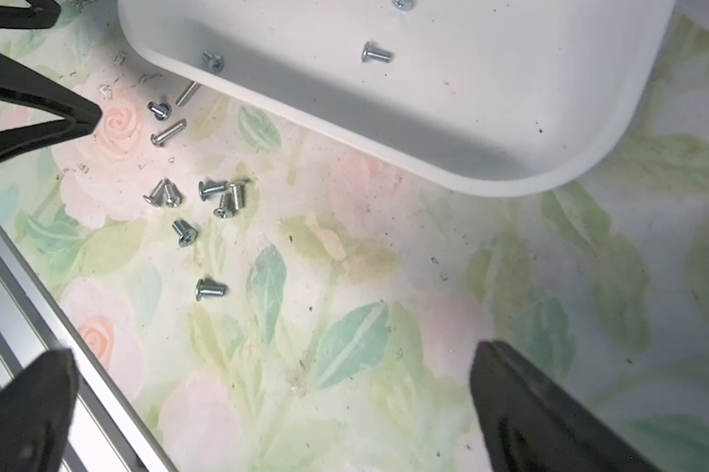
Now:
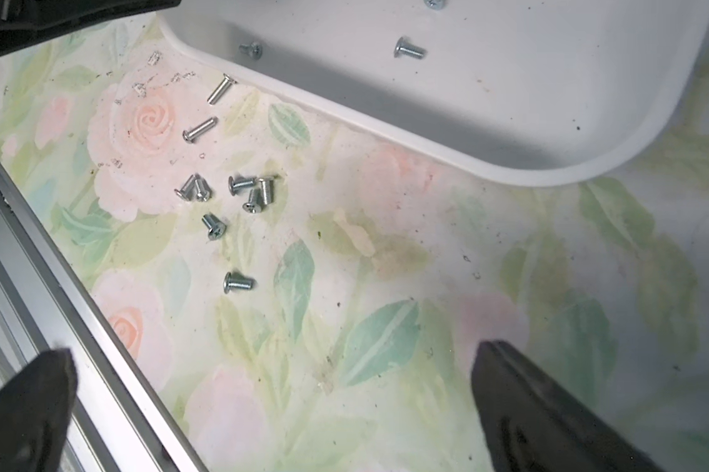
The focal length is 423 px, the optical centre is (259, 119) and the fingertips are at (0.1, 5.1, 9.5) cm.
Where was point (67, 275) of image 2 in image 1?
[34, 285]
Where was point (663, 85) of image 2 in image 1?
[622, 91]
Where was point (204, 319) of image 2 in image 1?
[176, 326]
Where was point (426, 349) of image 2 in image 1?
[395, 350]
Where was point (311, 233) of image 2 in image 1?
[282, 237]
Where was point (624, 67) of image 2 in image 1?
[585, 71]
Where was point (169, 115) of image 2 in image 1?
[137, 118]
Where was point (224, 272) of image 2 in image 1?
[195, 279]
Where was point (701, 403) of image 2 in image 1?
[651, 393]
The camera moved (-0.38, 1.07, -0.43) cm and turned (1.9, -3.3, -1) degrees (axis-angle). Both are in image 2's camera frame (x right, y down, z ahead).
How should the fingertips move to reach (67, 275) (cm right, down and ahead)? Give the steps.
Match in image 1: (34, 285)
Lens distortion: small
With the camera's turn undone = (34, 285) rotated by (-1.9, 3.3, 1) degrees = (59, 293)
Parallax in y = 293 - 275 = 18 px
Pixels from centre = 293 - 119 = 174 px
Depth = (focal length × move down - pixels from centre × move ahead) / parallax = (423 × 1.07 - 174 × (-0.43)) / 18 = (452.61 - (-74.82)) / 18 = 527.43 / 18 = 29.3 cm
Right of the camera ≈ -13.4 cm
Down from the camera ≈ 10.1 cm
From the fingertips = (right, down, depth) - fingertips = (-13.4, 10.1, 29.3) - (0.1, 5.1, 9.5) = (-13.5, 5.0, 19.8) cm
Is that point where the fingertips would close? no
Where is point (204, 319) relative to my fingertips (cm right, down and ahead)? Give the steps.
Match in image 1: (176, 326)
Lens distortion: small
With the camera's turn undone = (176, 326) rotated by (-1.9, 3.3, 1) degrees = (196, 340)
Parallax in y = 340 - 319 = 21 px
Pixels from centre = 340 - 119 = 221 px
Depth = (focal length × move down - pixels from centre × move ahead) / parallax = (423 × 1.07 - 221 × (-0.43)) / 21 = (452.61 - (-95.03)) / 21 = 547.64 / 21 = 26.1 cm
Right of the camera ≈ -3.4 cm
Down from the camera ≈ 11.5 cm
From the fingertips = (right, down, depth) - fingertips = (-3.4, 11.5, 26.1) - (0.1, 5.1, 9.5) = (-3.5, 6.4, 16.6) cm
Is that point where the fingertips would close? no
